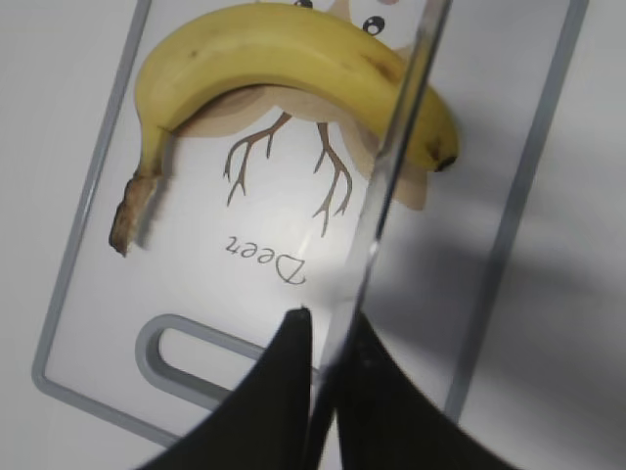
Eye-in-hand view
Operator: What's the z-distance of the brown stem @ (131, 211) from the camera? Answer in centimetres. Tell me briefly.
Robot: The distance from the camera to the brown stem @ (131, 211) is 24.5 centimetres.
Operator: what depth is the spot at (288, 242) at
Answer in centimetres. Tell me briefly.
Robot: The depth of the spot at (288, 242) is 25.0 centimetres.
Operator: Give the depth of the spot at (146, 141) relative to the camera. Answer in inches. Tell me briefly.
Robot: The spot at (146, 141) appears at a camera distance of 9.6 inches.
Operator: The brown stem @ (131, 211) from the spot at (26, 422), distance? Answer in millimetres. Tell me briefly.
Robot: Straight-line distance, the brown stem @ (131, 211) to the spot at (26, 422): 149 millimetres.
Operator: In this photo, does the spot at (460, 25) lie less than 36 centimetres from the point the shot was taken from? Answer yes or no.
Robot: yes
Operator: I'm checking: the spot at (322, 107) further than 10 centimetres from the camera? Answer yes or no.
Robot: yes
